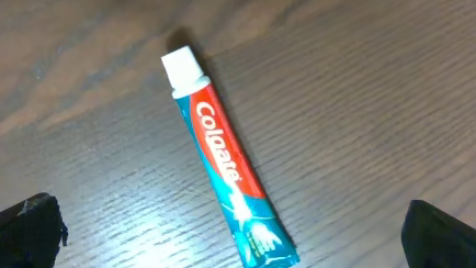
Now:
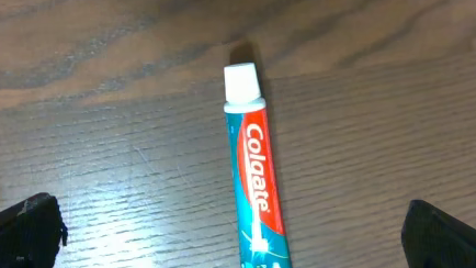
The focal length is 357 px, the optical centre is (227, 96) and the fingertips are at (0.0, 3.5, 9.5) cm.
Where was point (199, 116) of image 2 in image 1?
[155, 110]
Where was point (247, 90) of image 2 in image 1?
[188, 73]
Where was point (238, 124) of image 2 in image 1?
[187, 107]
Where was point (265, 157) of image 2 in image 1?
[223, 130]
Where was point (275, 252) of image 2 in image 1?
[260, 215]
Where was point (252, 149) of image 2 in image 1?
[207, 126]
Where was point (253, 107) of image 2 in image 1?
[198, 86]
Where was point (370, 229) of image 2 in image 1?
[346, 170]
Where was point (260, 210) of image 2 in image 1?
[233, 180]
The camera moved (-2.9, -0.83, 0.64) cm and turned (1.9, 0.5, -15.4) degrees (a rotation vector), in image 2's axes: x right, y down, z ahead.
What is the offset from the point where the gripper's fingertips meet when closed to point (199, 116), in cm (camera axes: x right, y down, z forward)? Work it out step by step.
In image 1: (155, 110)
Lens distortion: small
With the camera's turn undone = (155, 110) rotated by (-1.9, -0.5, 15.4) degrees = (149, 102)
Parallax in x = 149 - 199 = -50 px
Pixels from centre = 149 - 227 = -78 px
Depth = (focal length × move right - pixels from centre × move ahead) / parallax = (357 × (-2.9) - (-78) × 0.64) / (-50) = (-1035.3 - (-49.92)) / (-50) = -985.38 / (-50) = 19.7 cm
Right of the camera = (x - centre x) × depth / focal length = (199 - 227) × 19.7 / 357 = -1.5 cm
Down from the camera = (y - centre y) × depth / focal length = (116 - 96) × 19.7 / 357 = 1.1 cm
From the fingertips = (right, down, depth) - fingertips = (-1.5, 1.1, 19.7) - (0.0, 3.5, 9.5) = (-1.5, -2.4, 10.2) cm
Between the fingers? no
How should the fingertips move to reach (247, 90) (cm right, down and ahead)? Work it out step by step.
In image 1: (188, 73)
Lens distortion: small
With the camera's turn undone = (188, 73) rotated by (-1.9, -0.5, 15.4) degrees = (191, 75)
Parallax in x = 191 - 247 = -56 px
Pixels from centre = 191 - 227 = -36 px
Depth = (focal length × move right - pixels from centre × move ahead) / parallax = (357 × (-2.9) - (-36) × 0.64) / (-56) = (-1035.3 - (-23.04)) / (-56) = -1012.26 / (-56) = 18.1 cm
Right of the camera = (x - centre x) × depth / focal length = (247 - 227) × 18.1 / 357 = 1.0 cm
Down from the camera = (y - centre y) × depth / focal length = (90 - 96) × 18.1 / 357 = -0.3 cm
From the fingertips = (right, down, depth) - fingertips = (1.0, -0.3, 18.1) - (0.0, 3.5, 9.5) = (1.0, -3.8, 8.6) cm
Between the fingers? no
